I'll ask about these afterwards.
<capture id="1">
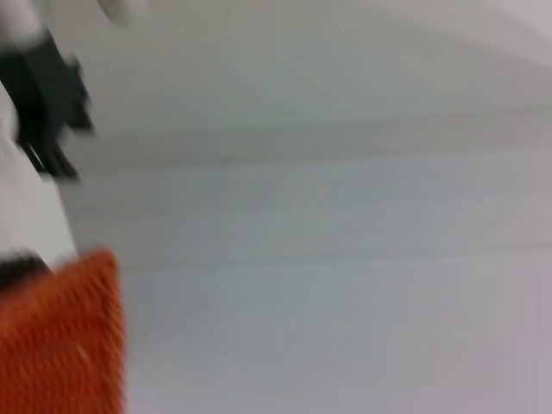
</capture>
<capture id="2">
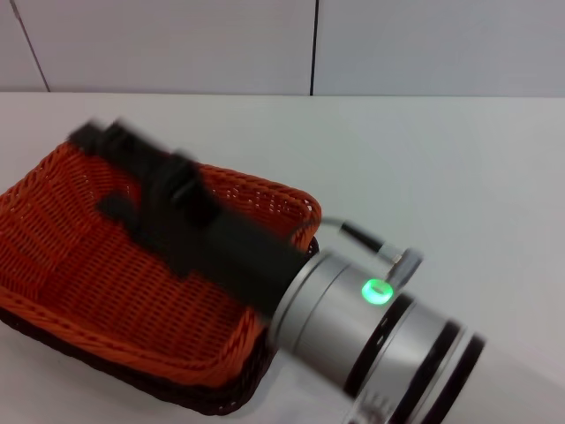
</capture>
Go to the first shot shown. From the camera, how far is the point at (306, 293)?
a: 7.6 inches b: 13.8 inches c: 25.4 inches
c
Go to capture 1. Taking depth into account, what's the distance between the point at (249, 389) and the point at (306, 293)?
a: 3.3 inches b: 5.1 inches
b
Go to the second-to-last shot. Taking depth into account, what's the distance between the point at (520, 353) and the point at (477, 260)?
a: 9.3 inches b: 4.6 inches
b
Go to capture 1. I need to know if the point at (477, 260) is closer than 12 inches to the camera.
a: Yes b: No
b
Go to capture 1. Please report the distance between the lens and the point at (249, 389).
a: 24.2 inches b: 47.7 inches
a
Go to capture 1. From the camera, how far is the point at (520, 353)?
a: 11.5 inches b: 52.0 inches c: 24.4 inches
c
